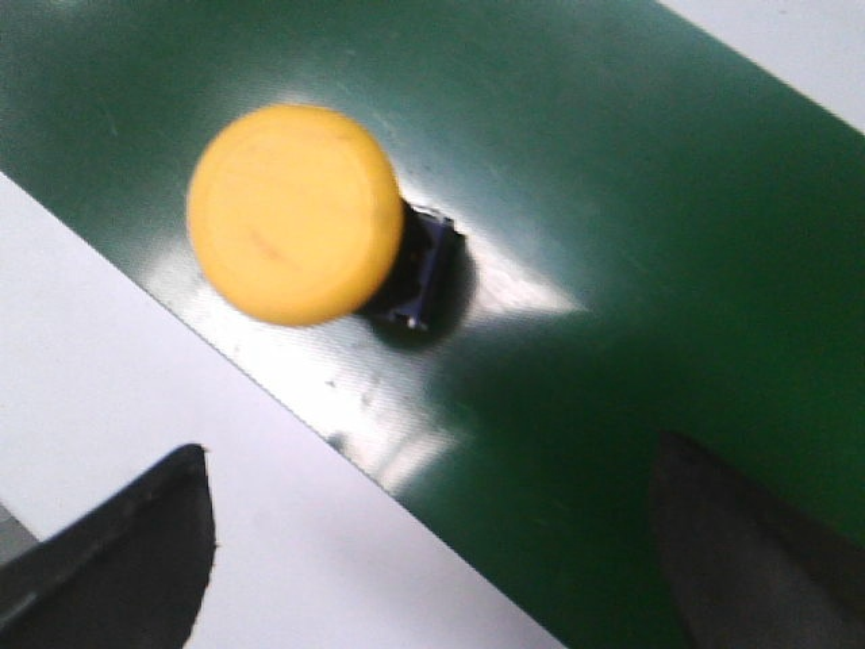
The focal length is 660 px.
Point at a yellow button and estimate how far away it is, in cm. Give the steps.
Position in the image: (295, 206)
Edge pixels: (294, 106), (294, 325)
Span in the image = 325 - 106 = 219 px
True span: about 3.6 cm
Depth = focal length * true span / span in the image = 660 * 3.6 / 219 = 10.8 cm
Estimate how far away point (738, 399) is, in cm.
17.0
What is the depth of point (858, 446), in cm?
16.5
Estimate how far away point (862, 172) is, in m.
0.17
